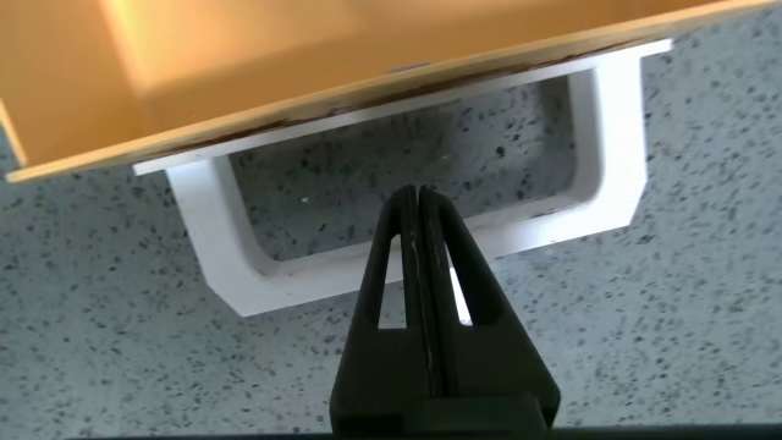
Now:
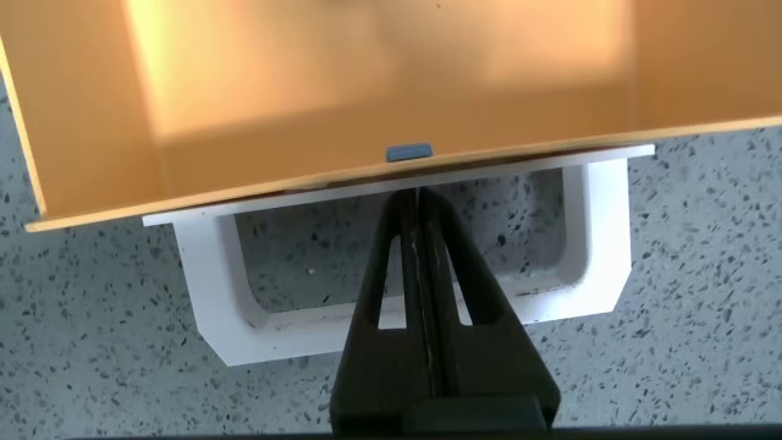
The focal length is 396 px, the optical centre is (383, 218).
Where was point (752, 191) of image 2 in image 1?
[757, 81]
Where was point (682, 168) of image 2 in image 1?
[685, 61]
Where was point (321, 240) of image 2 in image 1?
[312, 165]
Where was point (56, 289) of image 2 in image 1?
[37, 239]
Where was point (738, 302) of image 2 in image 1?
[742, 200]
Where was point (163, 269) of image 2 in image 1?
[147, 209]
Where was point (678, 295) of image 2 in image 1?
[682, 197]
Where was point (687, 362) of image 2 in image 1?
[691, 264]
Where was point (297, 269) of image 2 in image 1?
[290, 198]
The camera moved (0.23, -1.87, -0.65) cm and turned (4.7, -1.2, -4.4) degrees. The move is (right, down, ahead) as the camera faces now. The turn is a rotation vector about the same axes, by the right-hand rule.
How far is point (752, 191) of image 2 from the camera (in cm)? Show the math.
Match in image 1: (757, 81)
Lens distortion: small
With the camera's turn undone = (757, 81) rotated by (-4.7, 1.2, 4.4) degrees = (773, 143)
Shift in y = 143 - 191 = -48 px
Pixels from centre = 143 - 218 = -75 px
Depth = (focal length * move down - pixels from centre * move ahead) / shift = (396 * (-1.87) - (-75) * (-0.65)) / (-48) = (-740.52 - 48.75) / (-48) = -789.27 / (-48) = 16.4 cm
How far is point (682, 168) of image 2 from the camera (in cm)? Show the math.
Match in image 1: (685, 61)
Lens distortion: small
With the camera's turn undone = (685, 61) rotated by (-4.7, 1.2, 4.4) degrees = (700, 119)
Shift in y = 119 - 168 = -49 px
Pixels from centre = 119 - 218 = -99 px
Depth = (focal length * move down - pixels from centre * move ahead) / shift = (396 * (-1.87) - (-99) * (-0.65)) / (-49) = (-740.52 - 64.35) / (-49) = -804.87 / (-49) = 16.4 cm
